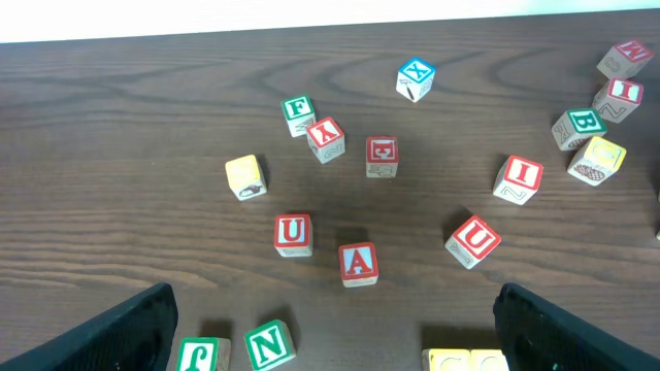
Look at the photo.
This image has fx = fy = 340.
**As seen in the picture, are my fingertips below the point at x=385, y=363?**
no

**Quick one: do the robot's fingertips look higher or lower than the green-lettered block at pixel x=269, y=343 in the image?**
higher

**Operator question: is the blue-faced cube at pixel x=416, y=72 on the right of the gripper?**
yes

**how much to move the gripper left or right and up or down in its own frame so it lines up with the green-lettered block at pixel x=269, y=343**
left by 1.8 inches, down by 5.8 inches

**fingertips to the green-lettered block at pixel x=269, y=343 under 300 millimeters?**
yes

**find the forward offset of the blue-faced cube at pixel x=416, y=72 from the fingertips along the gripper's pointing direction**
roughly 12.5 inches

